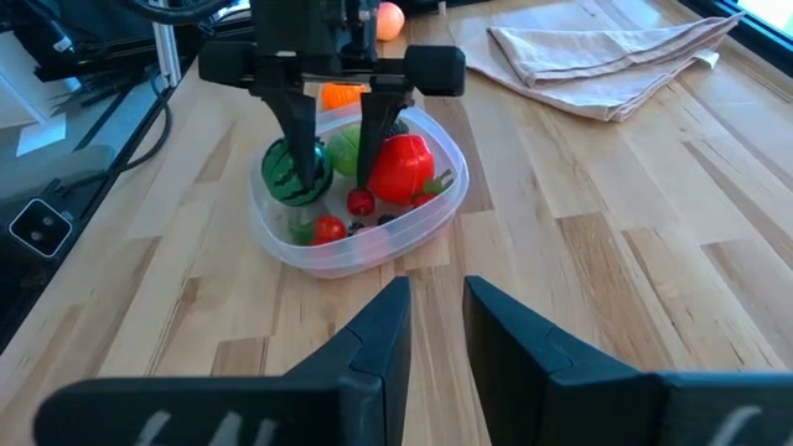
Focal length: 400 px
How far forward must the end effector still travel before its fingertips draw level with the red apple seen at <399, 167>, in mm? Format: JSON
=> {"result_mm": 204}
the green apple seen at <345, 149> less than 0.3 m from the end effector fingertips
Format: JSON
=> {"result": true}
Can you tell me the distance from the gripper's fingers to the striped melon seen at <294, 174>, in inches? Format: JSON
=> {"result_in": 9.0}
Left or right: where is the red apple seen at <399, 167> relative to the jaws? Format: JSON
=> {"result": "left"}
